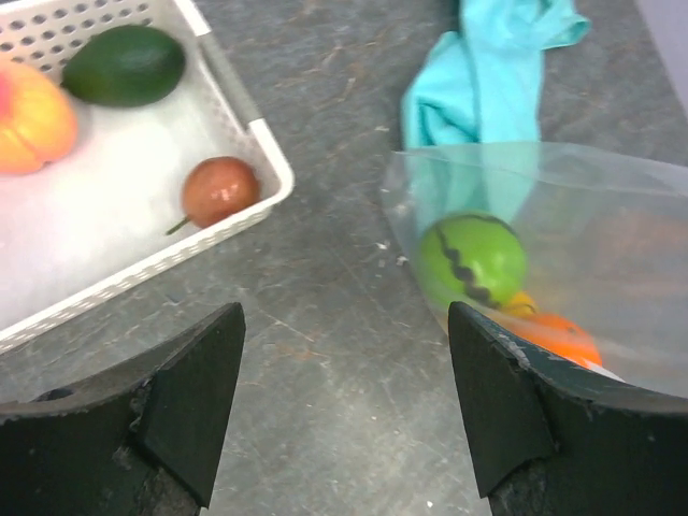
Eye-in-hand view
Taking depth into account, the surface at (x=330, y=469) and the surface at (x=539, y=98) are 48.5cm apart.
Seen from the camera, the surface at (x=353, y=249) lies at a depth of 41.4cm.
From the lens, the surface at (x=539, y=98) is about 51.9cm away.
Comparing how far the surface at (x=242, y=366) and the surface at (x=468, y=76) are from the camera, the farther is the surface at (x=468, y=76).
